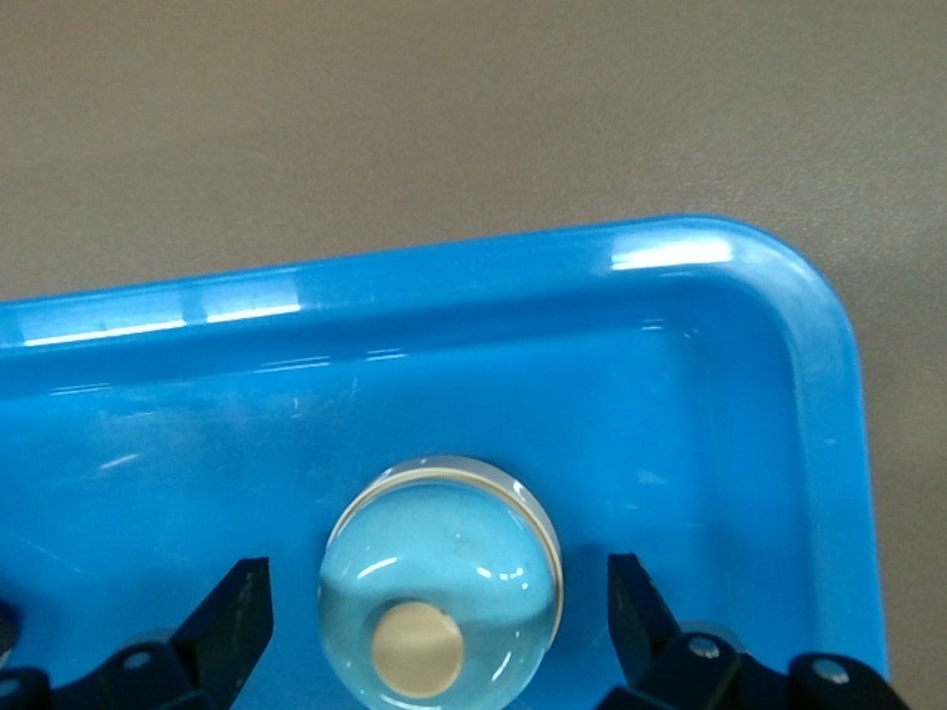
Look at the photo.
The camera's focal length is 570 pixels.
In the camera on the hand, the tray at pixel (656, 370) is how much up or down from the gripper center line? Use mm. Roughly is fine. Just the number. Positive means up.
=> 57
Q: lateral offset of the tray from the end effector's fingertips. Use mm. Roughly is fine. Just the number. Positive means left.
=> -58
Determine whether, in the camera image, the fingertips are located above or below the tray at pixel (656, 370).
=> below
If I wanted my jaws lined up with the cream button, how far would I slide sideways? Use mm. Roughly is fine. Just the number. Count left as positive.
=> 2
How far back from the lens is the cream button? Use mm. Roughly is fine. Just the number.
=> 118
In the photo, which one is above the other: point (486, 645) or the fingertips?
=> the fingertips
